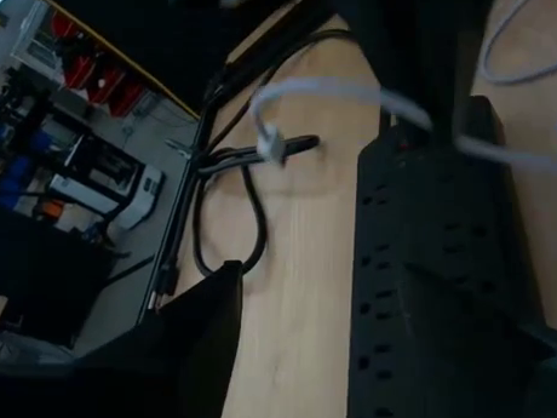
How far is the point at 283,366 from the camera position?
0.290 m

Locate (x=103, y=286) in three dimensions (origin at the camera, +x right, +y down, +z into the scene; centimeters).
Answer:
(-134.0, 59.3, 299.7)

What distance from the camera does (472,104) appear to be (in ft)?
0.795

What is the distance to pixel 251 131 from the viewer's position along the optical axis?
51.5 centimetres

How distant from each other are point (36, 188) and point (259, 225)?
3.112m

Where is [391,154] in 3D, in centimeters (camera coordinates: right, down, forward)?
(7.8, -3.8, 27.1)

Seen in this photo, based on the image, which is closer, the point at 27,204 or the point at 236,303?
the point at 236,303

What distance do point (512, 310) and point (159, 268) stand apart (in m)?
0.405

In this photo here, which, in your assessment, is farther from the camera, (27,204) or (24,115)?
(27,204)

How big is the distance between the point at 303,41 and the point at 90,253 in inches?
114.65

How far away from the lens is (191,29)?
1167 millimetres

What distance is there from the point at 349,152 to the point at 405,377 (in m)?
0.206

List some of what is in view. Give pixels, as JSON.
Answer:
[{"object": "small plug", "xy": [274, 143]}]

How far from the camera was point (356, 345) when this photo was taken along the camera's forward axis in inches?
8.68

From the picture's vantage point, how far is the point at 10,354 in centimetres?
244.9

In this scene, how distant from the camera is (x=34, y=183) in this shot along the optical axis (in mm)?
2936

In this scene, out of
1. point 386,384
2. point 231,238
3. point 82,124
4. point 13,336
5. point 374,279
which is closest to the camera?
point 386,384

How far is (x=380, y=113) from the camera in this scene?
13.28 inches
